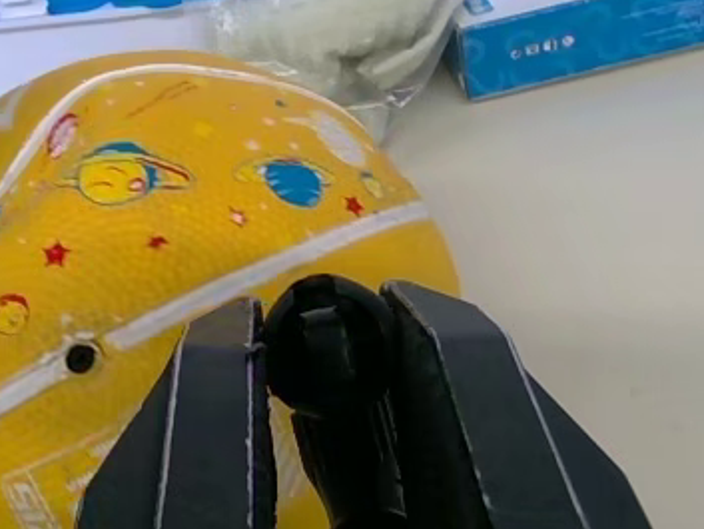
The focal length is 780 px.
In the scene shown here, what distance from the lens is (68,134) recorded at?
0.507 ft

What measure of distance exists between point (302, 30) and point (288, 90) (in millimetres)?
199

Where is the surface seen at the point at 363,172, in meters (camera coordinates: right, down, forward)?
(0.002, -0.020, 0.175)

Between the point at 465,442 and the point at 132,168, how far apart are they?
3.82 inches

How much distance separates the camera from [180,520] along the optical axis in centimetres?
6.0

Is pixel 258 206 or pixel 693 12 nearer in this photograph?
pixel 258 206

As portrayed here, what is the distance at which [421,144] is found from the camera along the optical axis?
39.4cm

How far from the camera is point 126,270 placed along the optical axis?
0.440 ft

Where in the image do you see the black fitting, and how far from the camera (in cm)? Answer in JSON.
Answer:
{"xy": [342, 394], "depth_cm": 8.9}

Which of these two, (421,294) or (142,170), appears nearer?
(421,294)

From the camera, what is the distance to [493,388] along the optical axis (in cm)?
7.3

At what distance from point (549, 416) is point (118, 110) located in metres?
0.12

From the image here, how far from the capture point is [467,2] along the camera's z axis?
39.9cm

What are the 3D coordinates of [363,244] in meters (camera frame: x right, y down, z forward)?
(0.002, -0.004, 0.156)

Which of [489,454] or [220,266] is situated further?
[220,266]

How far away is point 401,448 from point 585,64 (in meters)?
0.36

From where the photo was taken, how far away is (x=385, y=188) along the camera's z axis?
0.583 ft

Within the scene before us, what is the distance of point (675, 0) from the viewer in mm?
396
